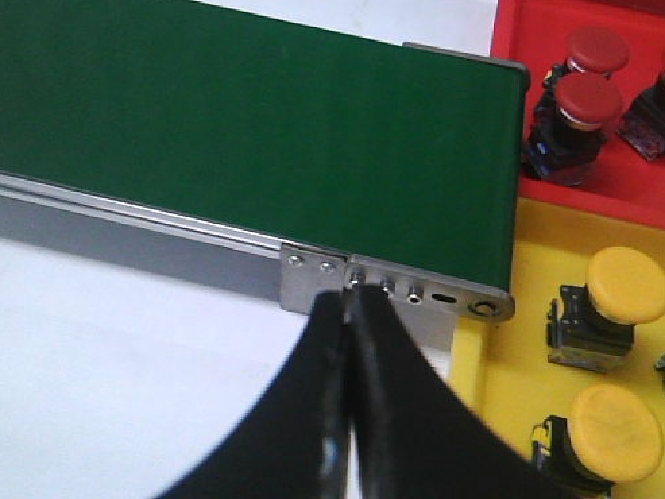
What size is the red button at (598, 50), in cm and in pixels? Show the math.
True size ≈ 3.6 cm
Opposite edges: (568, 50), (627, 50)
Size in the image = 627 − 568 = 59 px
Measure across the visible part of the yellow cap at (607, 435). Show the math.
True size ≈ 3.6 cm
Opposite edges: (572, 447), (655, 419)
Size in the image = √((655 − 572)² + (447 − 419)²) = 88 px
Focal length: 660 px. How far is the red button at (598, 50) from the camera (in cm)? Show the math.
Depth = focal length × true size ÷ size in the image = 660 × 3.6 ÷ 59 = 40.3 cm
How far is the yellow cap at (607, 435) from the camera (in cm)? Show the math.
Depth = focal length × true size ÷ size in the image = 660 × 3.6 ÷ 88 = 27.0 cm
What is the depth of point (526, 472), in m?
0.063
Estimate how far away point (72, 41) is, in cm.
38.6
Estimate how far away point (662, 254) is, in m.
0.388
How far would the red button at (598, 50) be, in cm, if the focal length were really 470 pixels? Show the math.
Depth = focal length × true size ÷ size in the image = 470 × 3.6 ÷ 59 = 28.7 cm
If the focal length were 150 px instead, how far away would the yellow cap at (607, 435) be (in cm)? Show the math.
Depth = focal length × true size ÷ size in the image = 150 × 3.6 ÷ 88 = 6.1 cm
